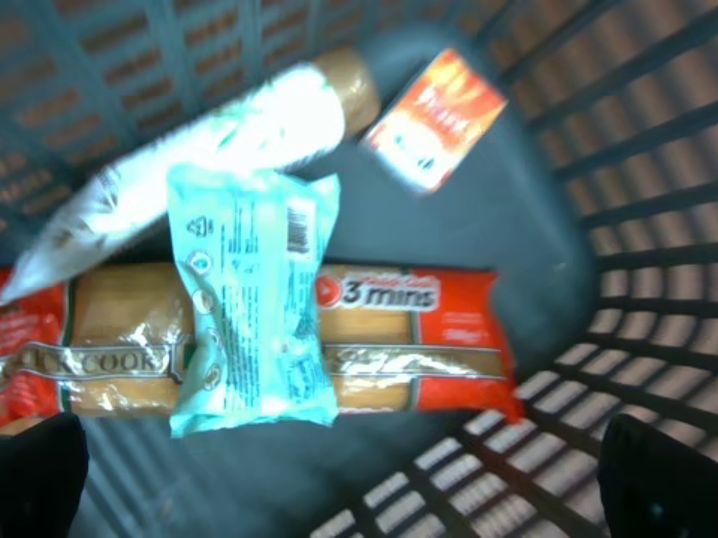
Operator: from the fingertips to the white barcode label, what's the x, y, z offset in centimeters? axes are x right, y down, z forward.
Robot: (-1.5, -5.9, 12.7)
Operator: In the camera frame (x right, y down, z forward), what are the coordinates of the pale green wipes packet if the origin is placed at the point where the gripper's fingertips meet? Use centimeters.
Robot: (-3.6, -5.8, 12.2)
